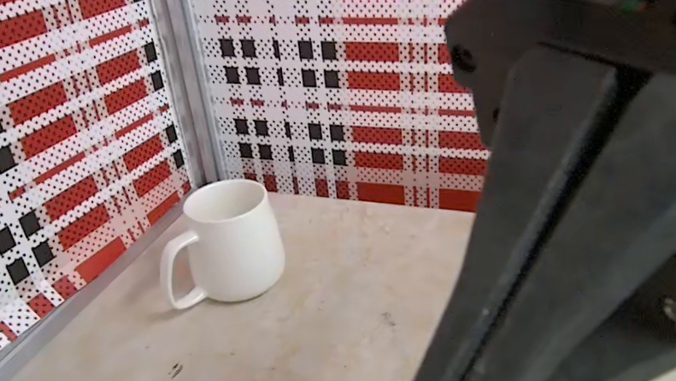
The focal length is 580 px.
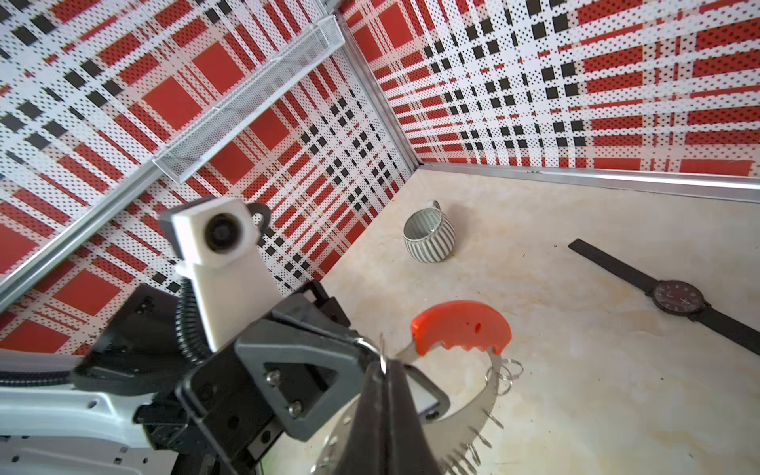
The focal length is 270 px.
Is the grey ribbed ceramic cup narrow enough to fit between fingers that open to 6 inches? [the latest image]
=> yes
